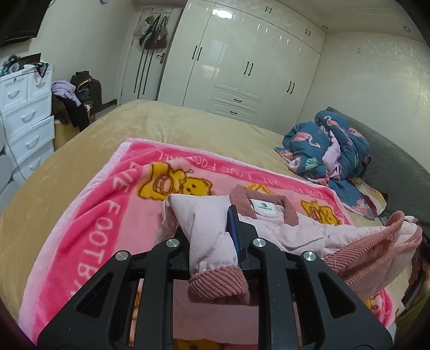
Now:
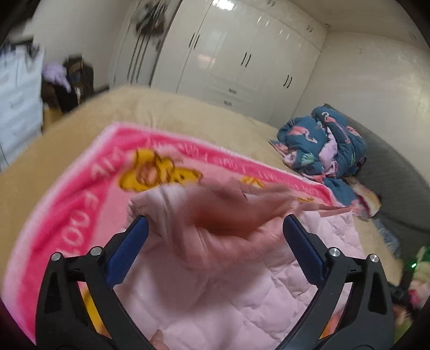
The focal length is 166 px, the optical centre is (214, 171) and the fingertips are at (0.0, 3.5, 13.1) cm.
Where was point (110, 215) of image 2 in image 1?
[131, 219]
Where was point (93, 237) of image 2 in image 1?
[117, 238]
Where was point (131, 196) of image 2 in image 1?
[150, 203]
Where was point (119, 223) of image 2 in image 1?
[140, 226]
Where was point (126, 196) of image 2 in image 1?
[145, 203]
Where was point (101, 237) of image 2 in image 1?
[124, 239]
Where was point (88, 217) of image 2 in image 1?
[112, 222]
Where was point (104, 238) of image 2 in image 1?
[127, 239]
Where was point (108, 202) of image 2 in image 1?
[129, 209]
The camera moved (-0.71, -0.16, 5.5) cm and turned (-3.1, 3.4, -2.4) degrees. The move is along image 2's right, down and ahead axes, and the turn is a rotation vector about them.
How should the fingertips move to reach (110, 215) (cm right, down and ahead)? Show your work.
Same point in image 1: (131, 219)
Lens distortion: too large to triangulate
Estimated depth: about 26.7 cm
Right of the camera: about -20.3 cm
Down from the camera: about 8.5 cm
Offset = (right, down, depth) - fingertips = (-20.3, 8.5, 26.7) - (0.0, 3.5, 13.1) = (-20.3, 5.0, 13.6) cm
Would closing now pinch that exact spot? no
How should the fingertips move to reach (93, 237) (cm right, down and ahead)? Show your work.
Same point in image 1: (117, 238)
Lens distortion: too large to triangulate
Estimated depth: about 21.5 cm
Right of the camera: about -21.3 cm
Down from the camera: about 11.5 cm
Offset = (right, down, depth) - fingertips = (-21.3, 11.5, 21.5) - (0.0, 3.5, 13.1) = (-21.3, 8.0, 8.4) cm
Would closing now pinch that exact spot? no
